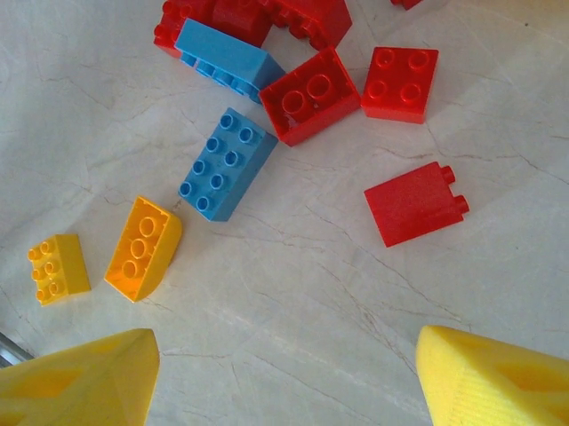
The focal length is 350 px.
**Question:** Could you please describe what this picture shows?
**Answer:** It shows red, blue and yellow toy building bricks scattered on a pale, creased surface, with two yellow gripper fingers at the bottom corners.

**Question:** Where along the depth axis is the red four-stud brick at (398, 82), counting from the camera?
**Answer:** Roughly 17.1 centimetres

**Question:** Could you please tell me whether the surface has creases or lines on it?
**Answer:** Yes, it does.

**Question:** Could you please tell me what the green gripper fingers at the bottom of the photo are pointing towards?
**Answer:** The gripper fingers are actually yellow rather than green, and they point towards the surface in front of them.

